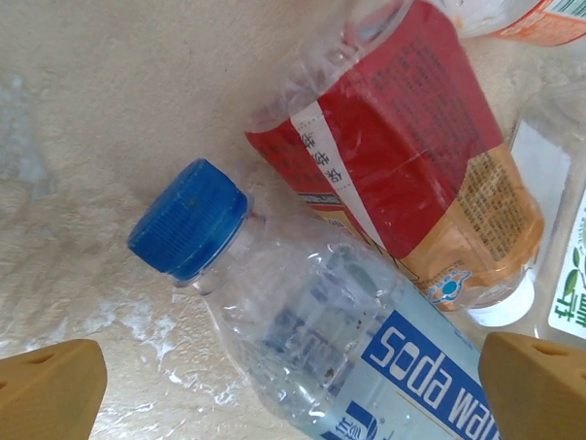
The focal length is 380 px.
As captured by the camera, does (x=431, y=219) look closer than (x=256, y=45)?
Yes

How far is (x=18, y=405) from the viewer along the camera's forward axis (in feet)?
0.22

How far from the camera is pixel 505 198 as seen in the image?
0.11 m

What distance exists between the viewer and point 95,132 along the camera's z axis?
11.4cm

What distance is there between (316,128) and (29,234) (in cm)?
9.0

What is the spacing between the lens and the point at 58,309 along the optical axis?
4.54 inches

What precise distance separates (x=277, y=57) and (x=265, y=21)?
13 millimetres

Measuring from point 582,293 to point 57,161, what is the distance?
209 mm

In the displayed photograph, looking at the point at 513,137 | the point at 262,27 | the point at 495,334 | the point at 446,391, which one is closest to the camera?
the point at 495,334

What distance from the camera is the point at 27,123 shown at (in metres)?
0.11

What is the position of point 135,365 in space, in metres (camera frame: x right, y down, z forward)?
(-0.054, 0.049, 0.127)

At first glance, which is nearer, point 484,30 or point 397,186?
point 397,186

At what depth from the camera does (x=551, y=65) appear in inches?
8.06

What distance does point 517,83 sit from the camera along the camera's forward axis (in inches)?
7.67

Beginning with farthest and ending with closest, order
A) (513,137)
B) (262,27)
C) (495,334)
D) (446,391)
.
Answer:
1. (513,137)
2. (262,27)
3. (446,391)
4. (495,334)

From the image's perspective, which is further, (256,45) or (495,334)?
(256,45)

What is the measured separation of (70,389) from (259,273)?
0.05 meters

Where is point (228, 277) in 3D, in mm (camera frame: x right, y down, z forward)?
(-18, 16, 104)

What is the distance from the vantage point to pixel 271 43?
5.33 inches

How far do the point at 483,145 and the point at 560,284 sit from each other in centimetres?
9.1

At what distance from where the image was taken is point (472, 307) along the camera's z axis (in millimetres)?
138

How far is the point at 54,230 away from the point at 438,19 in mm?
122

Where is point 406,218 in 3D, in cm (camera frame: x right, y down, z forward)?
(3.1, -0.1, 10.3)
